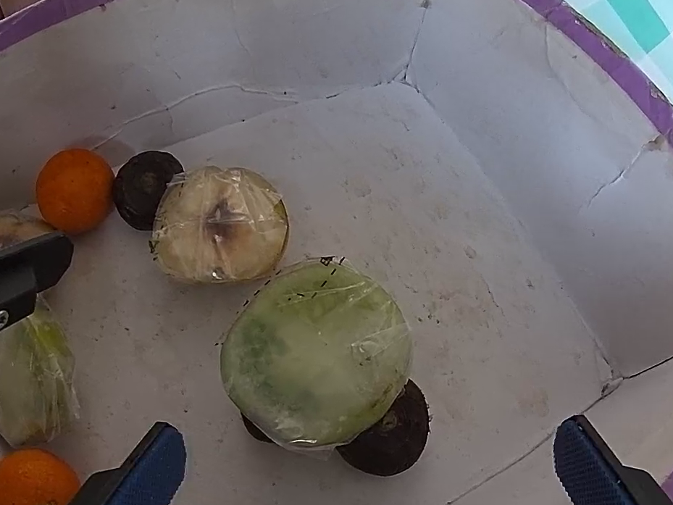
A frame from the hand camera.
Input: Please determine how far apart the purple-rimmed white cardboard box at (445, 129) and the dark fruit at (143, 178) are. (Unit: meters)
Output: Looks like 0.184 meters.
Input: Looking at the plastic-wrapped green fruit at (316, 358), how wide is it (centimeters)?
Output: I'd put it at 5.8 centimeters.
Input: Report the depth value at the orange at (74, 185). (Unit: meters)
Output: About 0.179 meters.
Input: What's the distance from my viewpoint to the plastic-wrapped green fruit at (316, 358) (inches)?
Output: Roughly 5.5 inches from the viewpoint.
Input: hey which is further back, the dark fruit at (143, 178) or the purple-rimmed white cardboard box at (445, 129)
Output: The purple-rimmed white cardboard box is the farther one.
